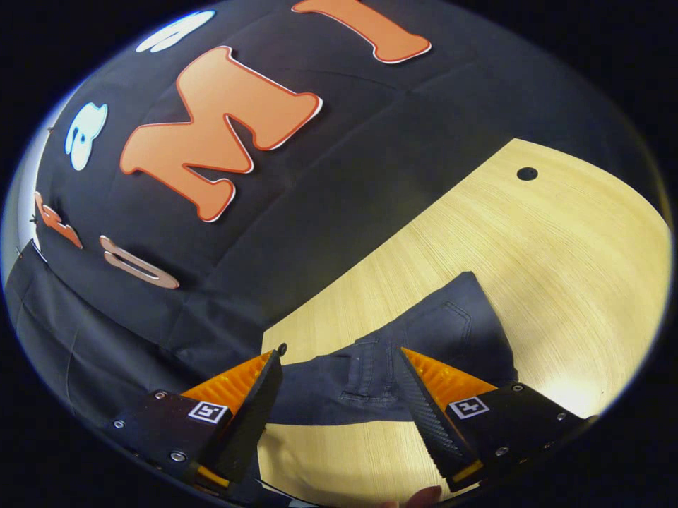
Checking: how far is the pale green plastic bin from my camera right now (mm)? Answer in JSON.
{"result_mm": null}
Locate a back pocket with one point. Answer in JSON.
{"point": [436, 339]}
